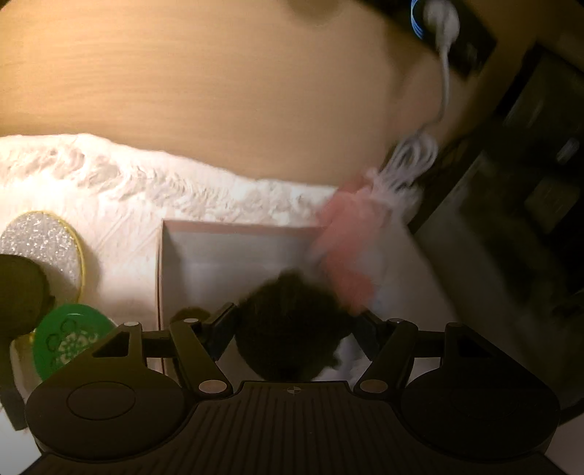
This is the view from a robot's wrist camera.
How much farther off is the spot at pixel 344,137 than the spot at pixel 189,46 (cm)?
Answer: About 12.2 centimetres
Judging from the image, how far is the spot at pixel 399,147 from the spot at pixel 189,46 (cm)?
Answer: About 28.9 centimetres
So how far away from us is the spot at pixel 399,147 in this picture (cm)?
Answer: About 33.7 centimetres
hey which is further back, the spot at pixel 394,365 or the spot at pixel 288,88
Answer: The spot at pixel 288,88
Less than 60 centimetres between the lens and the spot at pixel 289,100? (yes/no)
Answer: Yes
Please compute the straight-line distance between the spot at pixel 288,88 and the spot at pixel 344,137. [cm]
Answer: About 10.2 centimetres
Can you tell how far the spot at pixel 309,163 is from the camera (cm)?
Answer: About 35.1 centimetres
